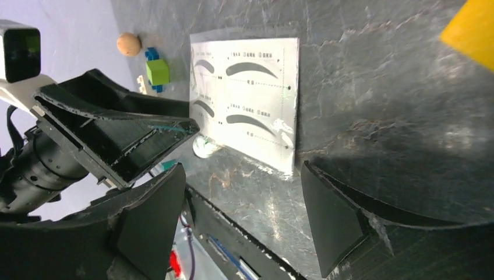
Prompt: To pick up the green brick at (156, 66), how wide is it across? Reply in plain English.
Response: 2.9 centimeters wide.

